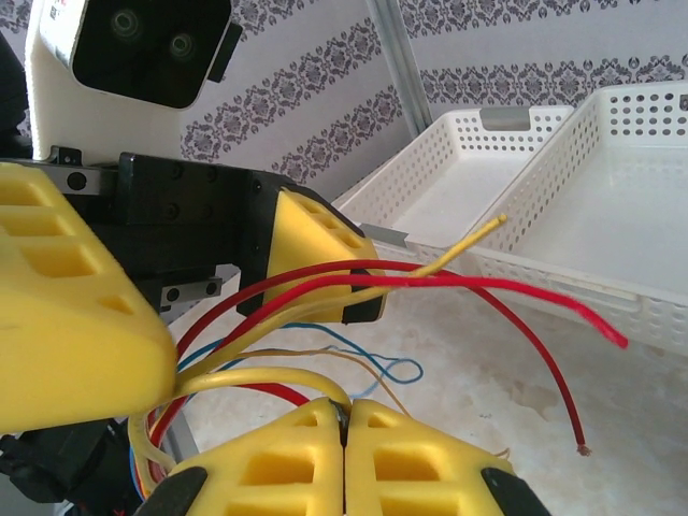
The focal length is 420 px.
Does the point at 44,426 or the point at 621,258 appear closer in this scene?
the point at 44,426

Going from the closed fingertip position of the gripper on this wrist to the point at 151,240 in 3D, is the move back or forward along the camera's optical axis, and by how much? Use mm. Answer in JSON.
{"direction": "forward", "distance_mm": 63}

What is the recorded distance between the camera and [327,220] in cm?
16.9

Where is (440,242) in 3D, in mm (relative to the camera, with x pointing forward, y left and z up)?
(449, -102, 21)

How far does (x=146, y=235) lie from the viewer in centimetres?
15.5

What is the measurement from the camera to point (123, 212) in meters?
0.15

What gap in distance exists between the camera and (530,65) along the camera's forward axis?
0.65 metres

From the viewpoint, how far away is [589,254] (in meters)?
0.46

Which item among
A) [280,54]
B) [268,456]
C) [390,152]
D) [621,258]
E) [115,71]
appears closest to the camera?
[268,456]

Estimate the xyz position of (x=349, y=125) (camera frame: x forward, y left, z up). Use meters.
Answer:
(0.845, -0.011, 0.274)

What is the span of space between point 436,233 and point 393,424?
535 millimetres

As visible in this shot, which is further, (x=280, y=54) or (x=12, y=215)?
(x=280, y=54)

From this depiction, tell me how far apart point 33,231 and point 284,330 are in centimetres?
49.8

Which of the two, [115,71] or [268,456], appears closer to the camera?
[268,456]

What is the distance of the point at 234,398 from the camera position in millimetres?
514

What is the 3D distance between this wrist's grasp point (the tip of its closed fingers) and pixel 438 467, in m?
0.03

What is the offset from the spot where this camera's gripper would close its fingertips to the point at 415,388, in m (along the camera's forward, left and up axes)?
(0.330, -0.071, -0.091)

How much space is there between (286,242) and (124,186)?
0.06 m

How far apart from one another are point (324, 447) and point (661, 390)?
0.37m

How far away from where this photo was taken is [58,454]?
383 millimetres

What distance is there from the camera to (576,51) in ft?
1.91

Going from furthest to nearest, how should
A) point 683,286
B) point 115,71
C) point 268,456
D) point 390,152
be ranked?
point 390,152, point 683,286, point 115,71, point 268,456

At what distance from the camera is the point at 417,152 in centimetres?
66.3

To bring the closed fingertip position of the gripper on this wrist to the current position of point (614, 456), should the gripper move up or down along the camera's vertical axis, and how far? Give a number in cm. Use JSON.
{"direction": "down", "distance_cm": 10.9}

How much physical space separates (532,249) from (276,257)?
1.328ft

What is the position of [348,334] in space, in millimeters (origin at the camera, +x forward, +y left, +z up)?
(518, -6, -88)

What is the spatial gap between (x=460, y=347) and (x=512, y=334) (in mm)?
53
